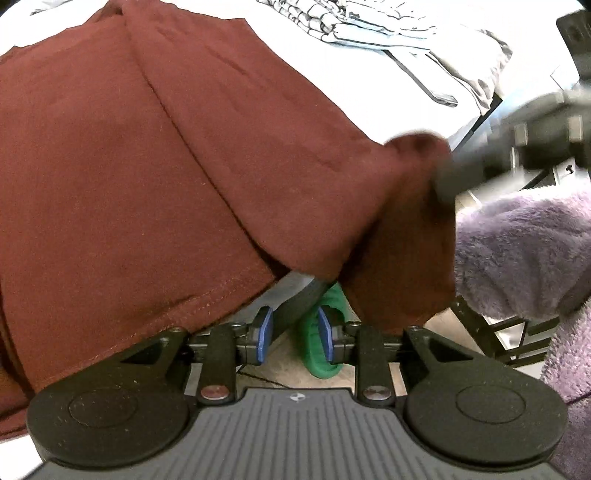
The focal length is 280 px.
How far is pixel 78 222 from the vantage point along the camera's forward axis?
0.10m

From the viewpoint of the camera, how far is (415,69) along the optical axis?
13.91 inches

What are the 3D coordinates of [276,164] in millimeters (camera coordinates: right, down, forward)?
(-12, -48, 157)

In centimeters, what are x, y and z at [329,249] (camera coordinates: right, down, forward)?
(1.7, 0.1, 14.6)

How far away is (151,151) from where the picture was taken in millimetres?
136

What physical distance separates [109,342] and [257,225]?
9.2 centimetres

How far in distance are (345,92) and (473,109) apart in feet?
1.21

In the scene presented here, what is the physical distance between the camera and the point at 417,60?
0.40 m

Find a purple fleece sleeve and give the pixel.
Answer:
(524,251)

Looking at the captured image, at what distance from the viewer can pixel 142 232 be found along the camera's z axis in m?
0.12

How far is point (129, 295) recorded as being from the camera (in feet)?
0.34

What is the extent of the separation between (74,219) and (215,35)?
22.4 cm

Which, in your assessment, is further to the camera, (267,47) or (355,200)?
(267,47)

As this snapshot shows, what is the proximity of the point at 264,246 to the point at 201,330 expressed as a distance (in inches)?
2.02

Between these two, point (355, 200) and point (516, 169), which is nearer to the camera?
point (516, 169)

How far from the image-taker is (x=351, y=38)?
0.29 meters

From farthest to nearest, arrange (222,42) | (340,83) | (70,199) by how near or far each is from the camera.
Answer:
(340,83), (222,42), (70,199)

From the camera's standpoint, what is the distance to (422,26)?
33.2cm
